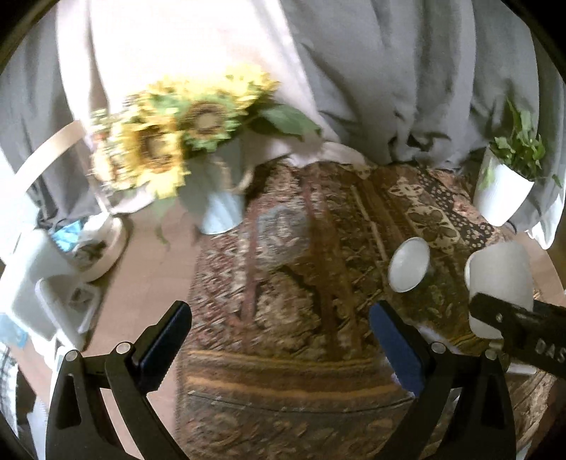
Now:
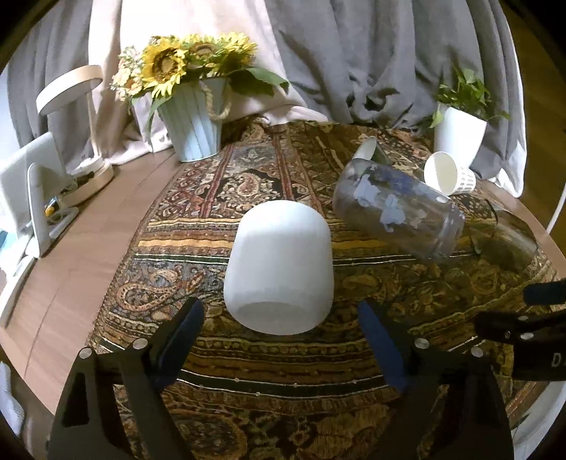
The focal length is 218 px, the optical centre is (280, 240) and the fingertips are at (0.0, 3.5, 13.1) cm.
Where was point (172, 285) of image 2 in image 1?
[235, 429]
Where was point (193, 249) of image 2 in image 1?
[245, 395]
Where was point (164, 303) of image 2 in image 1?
[233, 443]
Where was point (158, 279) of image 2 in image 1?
[221, 422]
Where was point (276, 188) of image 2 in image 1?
[316, 307]
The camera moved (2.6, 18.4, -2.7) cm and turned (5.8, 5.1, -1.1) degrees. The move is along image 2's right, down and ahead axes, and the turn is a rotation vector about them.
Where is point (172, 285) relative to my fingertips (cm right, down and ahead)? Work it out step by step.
Same point in image 1: (235, 429)
Lens distortion: too large to triangulate
Estimated depth ≈ 16.8 cm
Right of the camera ≈ -9.3 cm
Down from the camera ≈ 3.8 cm
From the fingertips = (right, down, depth) − fingertips = (-9.3, 3.8, 16.8) − (0.0, 3.5, 13.1) = (-9.3, 0.3, 3.7) cm
Is that point where the fingertips would close? no
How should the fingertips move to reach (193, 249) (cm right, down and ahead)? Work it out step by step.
Same point in image 1: (245, 395)
Lens distortion: too large to triangulate
Estimated depth ≈ 20.1 cm
Right of the camera ≈ -8.5 cm
Down from the camera ≈ 0.9 cm
From the fingertips = (right, down, depth) − fingertips = (-8.5, 0.9, 20.1) − (0.0, 3.5, 13.1) = (-8.5, -2.6, 7.0) cm
Is that point where the fingertips would close? no
